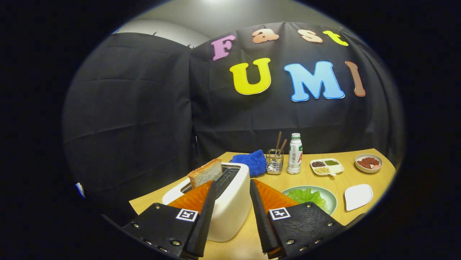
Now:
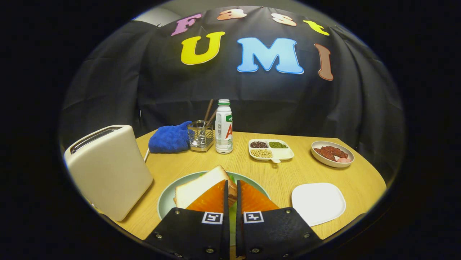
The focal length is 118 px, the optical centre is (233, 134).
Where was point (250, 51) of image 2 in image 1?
[299, 79]
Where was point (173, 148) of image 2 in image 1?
[254, 174]
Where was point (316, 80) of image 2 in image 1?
[354, 99]
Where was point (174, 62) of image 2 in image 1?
[228, 90]
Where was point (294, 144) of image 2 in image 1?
[343, 159]
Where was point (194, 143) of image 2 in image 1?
[270, 168]
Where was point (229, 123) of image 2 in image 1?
[301, 152]
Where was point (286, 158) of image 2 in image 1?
[339, 171]
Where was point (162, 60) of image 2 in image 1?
[214, 88]
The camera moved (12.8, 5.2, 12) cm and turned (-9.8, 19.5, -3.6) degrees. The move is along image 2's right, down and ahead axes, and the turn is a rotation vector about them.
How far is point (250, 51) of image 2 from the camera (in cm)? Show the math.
Same point in image 1: (299, 79)
Lens distortion: too large to triangulate
Estimated depth ≈ 47.8 cm
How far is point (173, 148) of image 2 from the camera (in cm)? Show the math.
Same point in image 1: (254, 174)
Lens distortion: too large to triangulate
Estimated depth ≈ 38.1 cm
